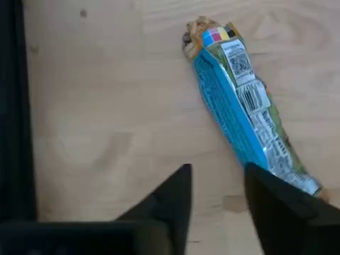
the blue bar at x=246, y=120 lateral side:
right
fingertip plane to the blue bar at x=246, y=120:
3.2cm
